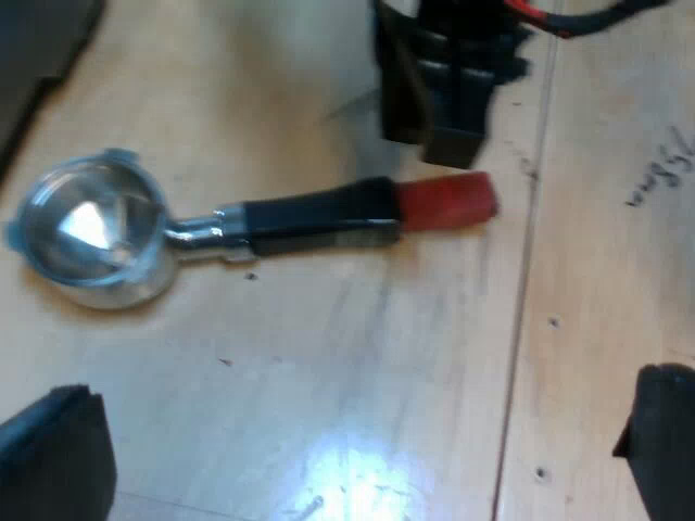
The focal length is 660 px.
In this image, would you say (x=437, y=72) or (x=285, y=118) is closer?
(x=437, y=72)

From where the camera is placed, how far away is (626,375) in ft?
0.99

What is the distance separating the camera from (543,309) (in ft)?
1.03

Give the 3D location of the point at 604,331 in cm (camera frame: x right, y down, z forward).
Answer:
(11.6, 2.6, 31.1)

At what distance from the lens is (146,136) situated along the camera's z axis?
0.33 m

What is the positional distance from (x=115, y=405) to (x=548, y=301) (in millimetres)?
200

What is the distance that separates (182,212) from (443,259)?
0.418ft

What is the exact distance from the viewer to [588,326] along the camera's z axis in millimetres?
311

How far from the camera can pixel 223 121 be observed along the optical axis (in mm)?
342

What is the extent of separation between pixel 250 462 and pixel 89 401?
0.17 m

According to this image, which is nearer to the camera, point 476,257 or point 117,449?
point 117,449

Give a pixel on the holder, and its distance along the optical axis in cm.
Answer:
(92,232), 29.5 cm

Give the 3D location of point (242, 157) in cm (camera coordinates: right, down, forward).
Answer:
(-5.7, -6.0, 33.3)

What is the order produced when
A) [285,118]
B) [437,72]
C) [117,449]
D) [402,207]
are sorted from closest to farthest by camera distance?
1. [437,72]
2. [117,449]
3. [402,207]
4. [285,118]

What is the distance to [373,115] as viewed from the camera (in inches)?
13.89

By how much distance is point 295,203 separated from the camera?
302mm

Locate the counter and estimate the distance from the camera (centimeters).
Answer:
[358, 358], 29.3 centimeters

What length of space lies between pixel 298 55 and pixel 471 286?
0.16m

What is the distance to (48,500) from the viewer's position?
0.10 metres
